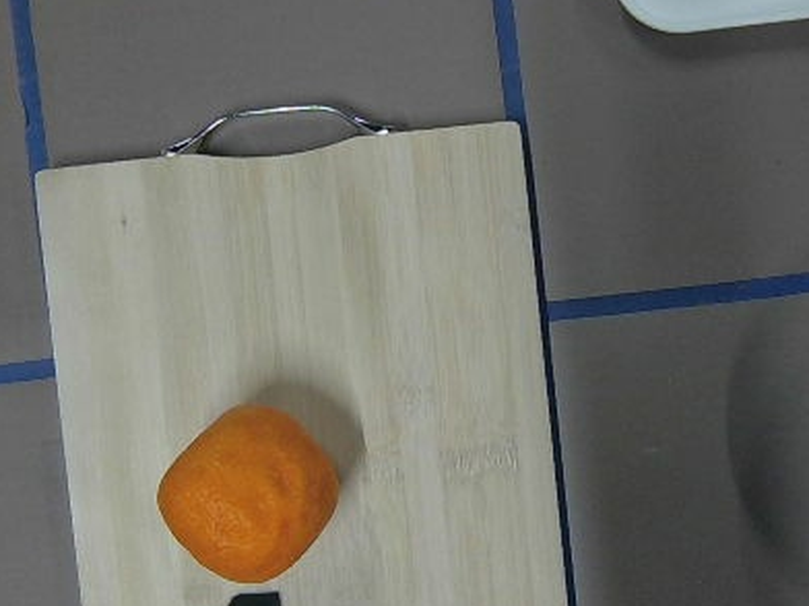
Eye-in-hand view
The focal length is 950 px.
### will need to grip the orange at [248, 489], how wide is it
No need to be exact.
Approximately 7 centimeters.

